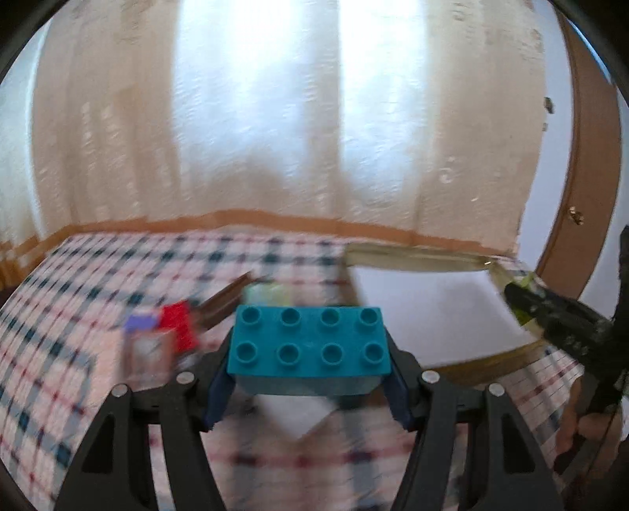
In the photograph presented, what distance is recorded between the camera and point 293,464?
0.129m

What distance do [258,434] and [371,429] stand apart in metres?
0.089

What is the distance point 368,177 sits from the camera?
0.368 m

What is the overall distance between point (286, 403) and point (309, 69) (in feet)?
1.289

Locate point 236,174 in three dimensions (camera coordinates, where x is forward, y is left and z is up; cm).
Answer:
(38.1, 12.2, 16.4)

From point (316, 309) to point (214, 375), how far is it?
4.8 cm

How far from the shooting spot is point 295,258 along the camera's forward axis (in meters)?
0.363

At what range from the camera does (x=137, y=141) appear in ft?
0.945

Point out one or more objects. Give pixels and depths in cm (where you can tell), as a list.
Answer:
- white paper [299, 417]: 14.5 cm
- brown strip [224, 295]: 25.6 cm
- checked tablecloth [99, 276]
- teal eight-stud brick [309, 345]: 8.7 cm

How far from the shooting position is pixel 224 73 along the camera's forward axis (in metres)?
0.269

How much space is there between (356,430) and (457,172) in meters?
0.436

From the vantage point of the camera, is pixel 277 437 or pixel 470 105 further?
pixel 470 105

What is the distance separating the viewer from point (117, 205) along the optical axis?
1.174ft

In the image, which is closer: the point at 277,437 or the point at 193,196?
the point at 277,437

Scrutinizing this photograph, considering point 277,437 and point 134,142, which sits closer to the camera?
point 277,437

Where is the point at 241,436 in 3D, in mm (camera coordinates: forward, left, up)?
(143, 49, -125)

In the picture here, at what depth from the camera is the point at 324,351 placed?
0.279 ft

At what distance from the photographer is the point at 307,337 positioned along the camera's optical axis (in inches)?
3.50
